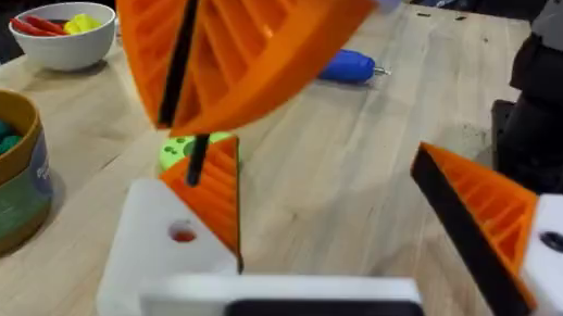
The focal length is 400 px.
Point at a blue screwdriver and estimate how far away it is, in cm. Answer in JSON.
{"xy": [352, 67], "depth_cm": 55.9}
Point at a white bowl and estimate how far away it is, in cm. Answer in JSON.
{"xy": [67, 53], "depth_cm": 56.4}
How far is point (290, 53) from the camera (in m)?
0.10
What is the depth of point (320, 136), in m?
0.48
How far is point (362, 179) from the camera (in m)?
0.42
